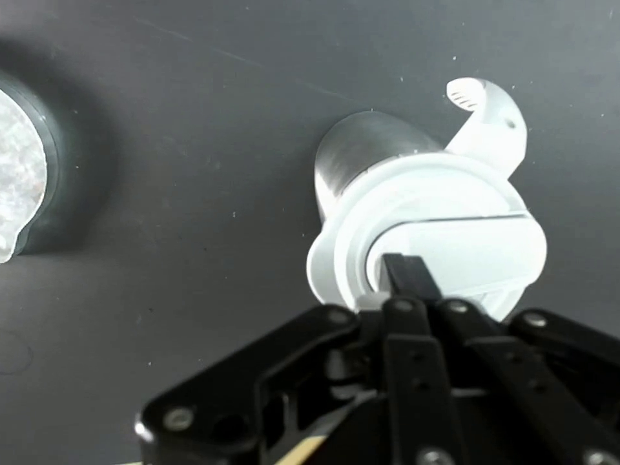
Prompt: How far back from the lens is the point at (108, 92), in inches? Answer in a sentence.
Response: The distance between the lens and the point at (108, 92) is 16 in.

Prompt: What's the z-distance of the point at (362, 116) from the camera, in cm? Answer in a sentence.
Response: In this image, the depth of the point at (362, 116) is roughly 39 cm.

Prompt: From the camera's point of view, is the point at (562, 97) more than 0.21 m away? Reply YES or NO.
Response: YES

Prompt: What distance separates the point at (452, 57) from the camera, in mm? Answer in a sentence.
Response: Relative to the camera, the point at (452, 57) sits at a depth of 391 mm.

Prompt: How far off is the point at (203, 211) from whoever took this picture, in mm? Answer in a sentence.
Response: Seen from the camera, the point at (203, 211) lies at a depth of 437 mm.

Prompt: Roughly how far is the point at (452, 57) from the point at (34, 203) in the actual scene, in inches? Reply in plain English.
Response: Straight-line distance, the point at (452, 57) to the point at (34, 203): 15 in.

